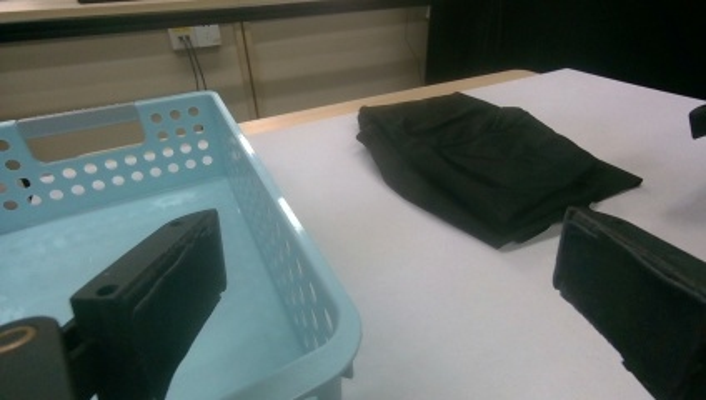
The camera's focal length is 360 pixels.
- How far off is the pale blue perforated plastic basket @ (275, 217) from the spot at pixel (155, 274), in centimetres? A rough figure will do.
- 11 centimetres
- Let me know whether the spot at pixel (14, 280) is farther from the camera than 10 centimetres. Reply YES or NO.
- YES
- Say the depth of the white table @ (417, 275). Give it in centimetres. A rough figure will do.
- 24 centimetres
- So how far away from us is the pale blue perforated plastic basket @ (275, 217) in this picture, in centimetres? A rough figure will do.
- 18 centimetres
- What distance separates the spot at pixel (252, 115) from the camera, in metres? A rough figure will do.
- 1.54 metres
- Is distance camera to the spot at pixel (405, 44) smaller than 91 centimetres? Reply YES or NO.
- NO
